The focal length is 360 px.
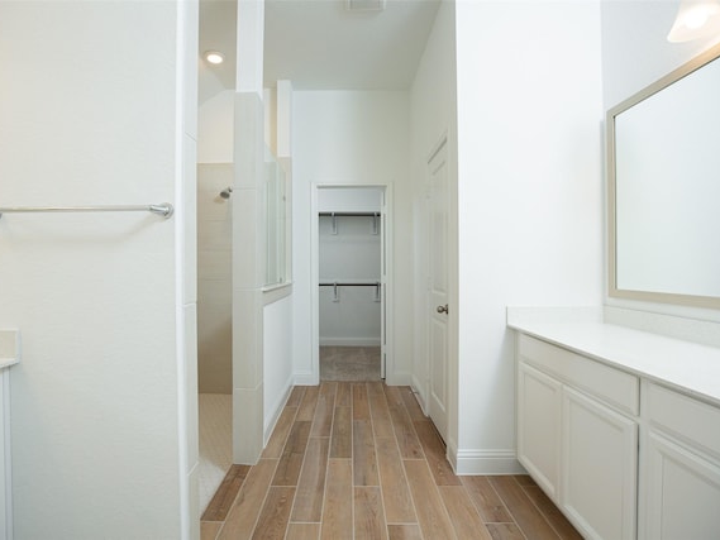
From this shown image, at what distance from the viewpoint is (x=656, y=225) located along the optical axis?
1735 mm

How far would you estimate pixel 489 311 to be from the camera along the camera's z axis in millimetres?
2082

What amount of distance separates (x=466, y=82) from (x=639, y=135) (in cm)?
90

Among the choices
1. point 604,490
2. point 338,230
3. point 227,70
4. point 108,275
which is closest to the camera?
point 108,275

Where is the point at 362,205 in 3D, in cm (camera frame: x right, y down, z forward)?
(3, -98, 555)

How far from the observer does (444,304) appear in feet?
8.28

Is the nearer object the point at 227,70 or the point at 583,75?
the point at 583,75

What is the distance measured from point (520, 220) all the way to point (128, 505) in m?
2.15

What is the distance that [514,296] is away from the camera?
2.08m

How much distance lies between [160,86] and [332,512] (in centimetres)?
189

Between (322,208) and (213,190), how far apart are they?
2.19 m

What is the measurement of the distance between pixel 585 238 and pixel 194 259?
2.02m

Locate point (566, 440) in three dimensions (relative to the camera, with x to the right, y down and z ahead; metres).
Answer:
(0.86, 0.71, 1.55)

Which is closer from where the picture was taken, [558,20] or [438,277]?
[558,20]

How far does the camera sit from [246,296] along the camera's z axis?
2180 millimetres

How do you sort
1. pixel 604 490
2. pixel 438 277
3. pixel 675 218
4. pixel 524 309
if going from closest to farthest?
pixel 604 490 < pixel 675 218 < pixel 524 309 < pixel 438 277

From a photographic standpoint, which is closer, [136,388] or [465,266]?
[136,388]

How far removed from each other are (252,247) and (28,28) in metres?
1.31

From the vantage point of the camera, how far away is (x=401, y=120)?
3.75 meters

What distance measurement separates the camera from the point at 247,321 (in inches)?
85.8

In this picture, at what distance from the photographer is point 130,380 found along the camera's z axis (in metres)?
1.11

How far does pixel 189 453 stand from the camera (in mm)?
1147

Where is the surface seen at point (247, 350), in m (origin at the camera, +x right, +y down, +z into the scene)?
(-0.68, 0.49, 2.17)
